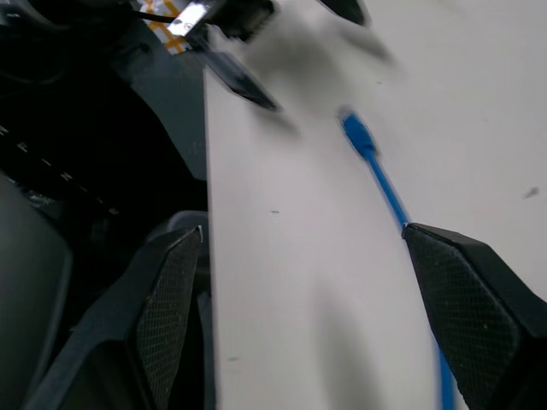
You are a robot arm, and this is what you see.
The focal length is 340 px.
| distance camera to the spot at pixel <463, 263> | 7.1 cm |
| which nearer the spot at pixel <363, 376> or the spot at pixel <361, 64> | the spot at pixel <363, 376> |
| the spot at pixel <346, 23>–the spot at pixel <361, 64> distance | 5.0 cm |
